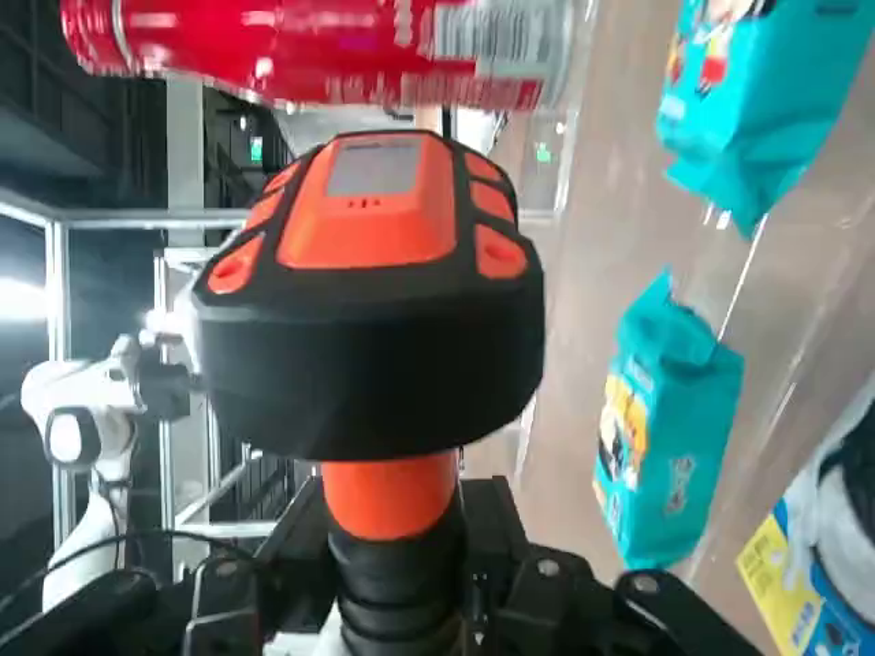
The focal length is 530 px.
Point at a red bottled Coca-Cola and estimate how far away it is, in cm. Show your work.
Pixel: (330, 47)
Edges: (74, 56), (566, 56)
Span in pixels = 566 - 74 = 492 px
True span: about 18.6 cm
Depth = focal length * true span / span in pixels = 530 * 18.6 / 492 = 20.0 cm
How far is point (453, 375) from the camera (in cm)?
7.5
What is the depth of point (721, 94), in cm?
14.5
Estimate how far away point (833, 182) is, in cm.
16.5
